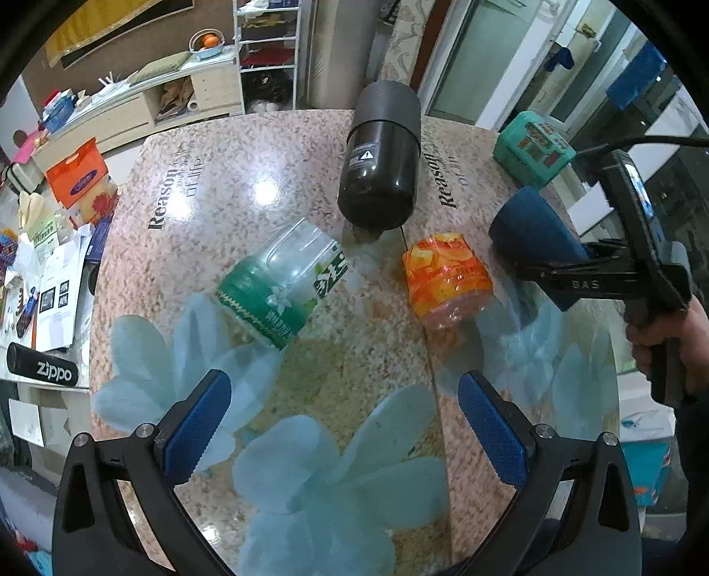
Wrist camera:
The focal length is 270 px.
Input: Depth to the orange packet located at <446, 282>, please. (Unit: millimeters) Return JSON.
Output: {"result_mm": 177}
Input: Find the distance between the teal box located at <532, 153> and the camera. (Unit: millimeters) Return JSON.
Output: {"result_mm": 258}
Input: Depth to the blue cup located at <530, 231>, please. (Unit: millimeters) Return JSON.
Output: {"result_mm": 204}
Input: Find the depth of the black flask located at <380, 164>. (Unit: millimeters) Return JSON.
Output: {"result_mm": 197}
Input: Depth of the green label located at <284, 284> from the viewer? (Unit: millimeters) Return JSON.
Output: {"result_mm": 158}
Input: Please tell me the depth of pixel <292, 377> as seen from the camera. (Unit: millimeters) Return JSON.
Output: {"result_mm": 198}
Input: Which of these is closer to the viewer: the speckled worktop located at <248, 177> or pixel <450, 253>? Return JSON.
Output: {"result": "pixel <450, 253>"}
